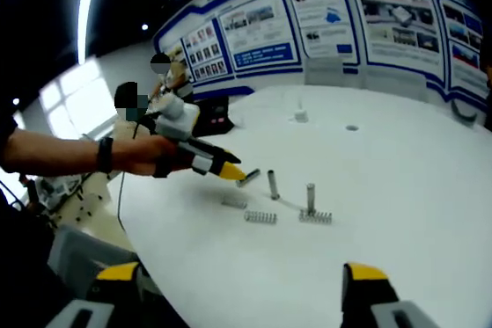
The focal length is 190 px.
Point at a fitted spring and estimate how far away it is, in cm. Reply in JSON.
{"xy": [251, 216], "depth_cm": 30.7}
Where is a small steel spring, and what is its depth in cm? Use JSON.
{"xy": [317, 217], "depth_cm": 27.0}
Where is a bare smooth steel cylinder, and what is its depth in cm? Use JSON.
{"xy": [270, 172], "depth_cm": 30.5}
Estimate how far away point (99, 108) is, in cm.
292.0
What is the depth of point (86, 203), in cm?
219.3
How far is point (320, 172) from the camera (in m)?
0.352
